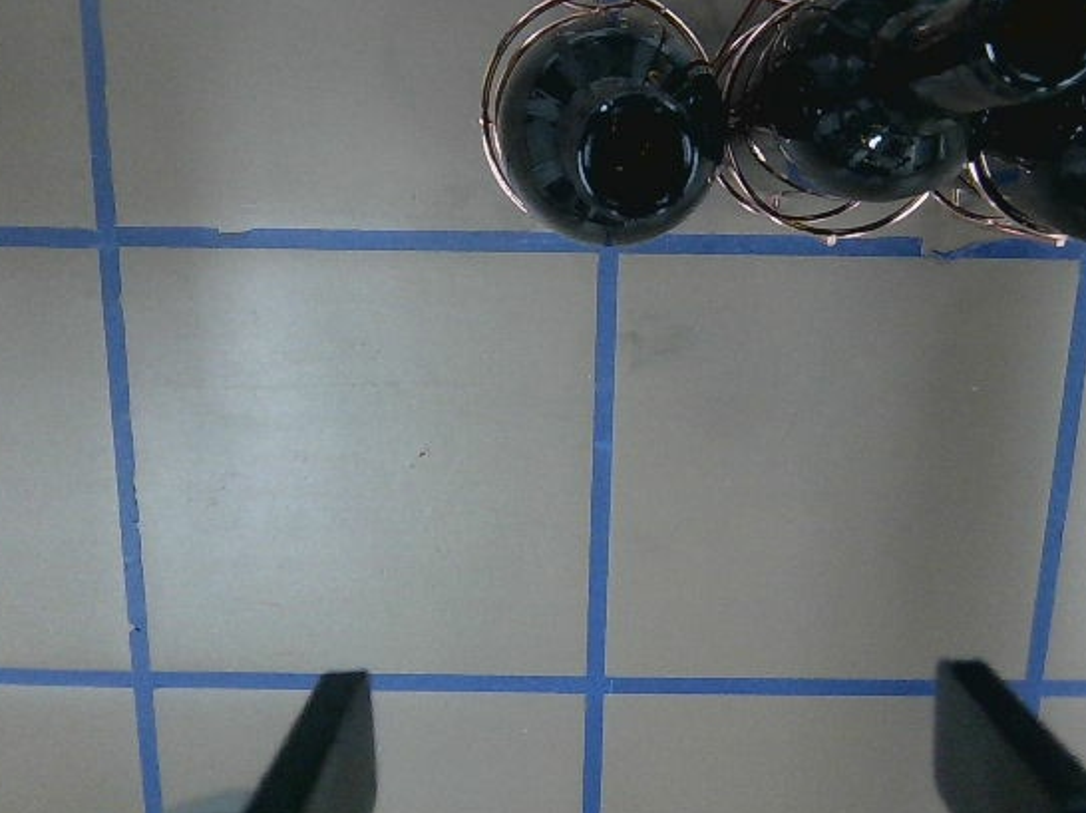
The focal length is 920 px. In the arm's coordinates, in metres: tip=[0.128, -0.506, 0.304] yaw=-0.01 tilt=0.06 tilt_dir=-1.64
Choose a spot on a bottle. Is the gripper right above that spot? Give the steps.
Bottle: pixel (874, 76)
Spot straight below the gripper: (606, 371)
Error right in the picture ≈ 0.072 m
Error up in the picture ≈ 0.118 m
Picture right, in the arm's axes = (cos(yaw), sin(yaw)) = (cos(-0.01), sin(-0.01)) = (1.000, -0.010)
Picture up, in the arm's axes = (-sin(yaw), cos(yaw)) = (0.010, 1.000)
Move = error right × picture right + error up × picture up = 0.072 × (1.000, -0.010) + 0.118 × (0.010, 1.000) = (0.073, 0.117) m
Goal = tip + move = (0.128, -0.506) + (0.073, 0.117) = (0.201, -0.389) m
Length of the move = √(0.073² + 0.117²) = 0.138 m
Lined up (within 0.02 m)? 0.138 ≥ 0.02, so no
